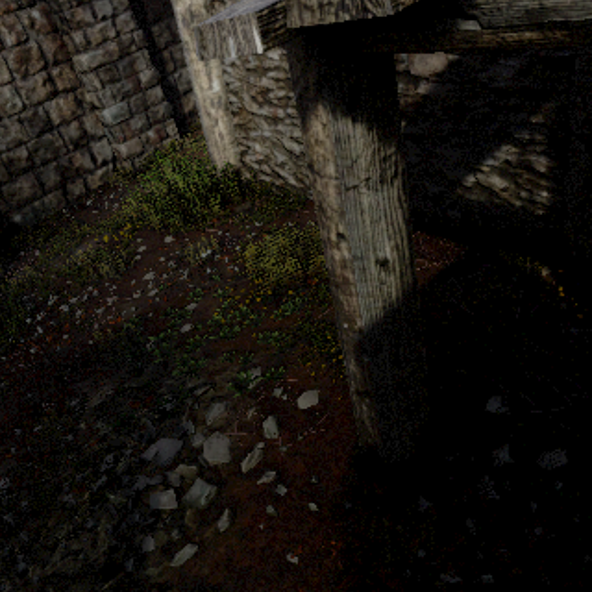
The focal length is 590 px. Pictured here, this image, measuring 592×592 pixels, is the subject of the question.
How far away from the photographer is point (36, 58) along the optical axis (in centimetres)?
953

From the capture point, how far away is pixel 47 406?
5134mm

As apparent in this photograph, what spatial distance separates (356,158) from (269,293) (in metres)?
3.06

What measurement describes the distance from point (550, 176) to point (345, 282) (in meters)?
2.40

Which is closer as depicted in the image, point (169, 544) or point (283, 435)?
point (169, 544)

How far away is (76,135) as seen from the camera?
10.3 metres

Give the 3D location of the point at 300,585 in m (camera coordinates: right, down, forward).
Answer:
(0.01, 1.51, 3.10)

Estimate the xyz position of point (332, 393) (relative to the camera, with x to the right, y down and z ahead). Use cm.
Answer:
(24, 70, 430)

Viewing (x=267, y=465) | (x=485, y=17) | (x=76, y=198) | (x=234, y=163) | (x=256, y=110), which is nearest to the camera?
(x=485, y=17)

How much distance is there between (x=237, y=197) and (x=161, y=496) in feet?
15.6

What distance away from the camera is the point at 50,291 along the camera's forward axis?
7348mm

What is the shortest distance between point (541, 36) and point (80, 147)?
10.1 meters

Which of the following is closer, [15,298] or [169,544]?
[169,544]

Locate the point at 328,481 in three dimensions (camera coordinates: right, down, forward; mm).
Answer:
(178, 1132, 3643)

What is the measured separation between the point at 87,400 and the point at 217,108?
4.30 meters

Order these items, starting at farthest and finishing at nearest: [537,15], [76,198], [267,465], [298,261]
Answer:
[76,198]
[298,261]
[267,465]
[537,15]

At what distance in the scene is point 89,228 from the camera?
8.70 metres

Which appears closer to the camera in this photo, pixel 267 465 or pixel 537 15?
pixel 537 15

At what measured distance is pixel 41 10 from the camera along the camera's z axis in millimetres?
9444

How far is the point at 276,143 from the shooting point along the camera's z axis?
7.26 m

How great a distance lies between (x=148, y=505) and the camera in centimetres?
385

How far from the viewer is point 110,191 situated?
10.3 metres

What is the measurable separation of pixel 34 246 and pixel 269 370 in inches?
239
